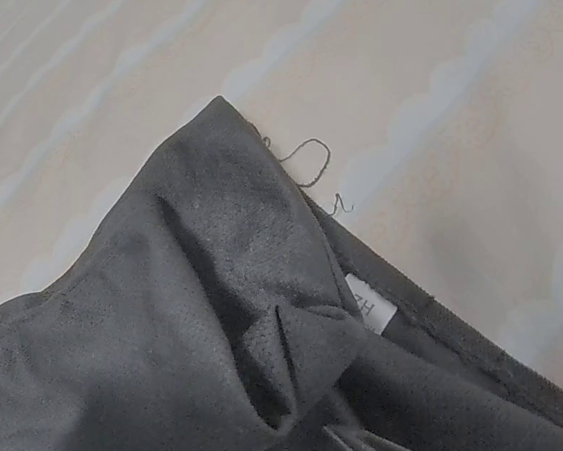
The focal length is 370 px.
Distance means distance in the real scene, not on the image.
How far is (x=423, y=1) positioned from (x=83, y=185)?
0.643 feet

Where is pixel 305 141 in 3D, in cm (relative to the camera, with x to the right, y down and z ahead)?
(1.0, -3.4, 15.6)

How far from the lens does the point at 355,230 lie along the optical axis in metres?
0.138

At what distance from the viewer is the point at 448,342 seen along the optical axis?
114 millimetres

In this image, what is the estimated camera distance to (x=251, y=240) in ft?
0.421

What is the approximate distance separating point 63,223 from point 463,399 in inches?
7.15

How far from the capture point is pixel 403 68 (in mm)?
162

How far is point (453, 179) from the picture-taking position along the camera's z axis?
0.138m

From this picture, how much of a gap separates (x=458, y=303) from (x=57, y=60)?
28.7cm

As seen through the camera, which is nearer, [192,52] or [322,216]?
[322,216]

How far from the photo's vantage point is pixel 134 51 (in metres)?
0.209

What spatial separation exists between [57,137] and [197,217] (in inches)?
5.09

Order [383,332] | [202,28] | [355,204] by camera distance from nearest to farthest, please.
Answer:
[383,332], [355,204], [202,28]

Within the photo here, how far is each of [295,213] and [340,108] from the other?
5.8 cm

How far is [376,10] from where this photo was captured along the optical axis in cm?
17.9

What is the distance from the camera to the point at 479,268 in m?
0.124

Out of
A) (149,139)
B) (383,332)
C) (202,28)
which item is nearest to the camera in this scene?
(383,332)

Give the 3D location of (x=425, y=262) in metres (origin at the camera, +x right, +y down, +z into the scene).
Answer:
(0.049, 0.012, 0.129)

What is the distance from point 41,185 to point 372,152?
0.567 feet

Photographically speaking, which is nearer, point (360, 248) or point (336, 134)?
point (360, 248)

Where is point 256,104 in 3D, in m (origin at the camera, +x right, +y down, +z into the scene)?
(-0.009, -0.055, 0.170)

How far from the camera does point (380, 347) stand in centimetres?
11.3

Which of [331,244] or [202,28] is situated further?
[202,28]
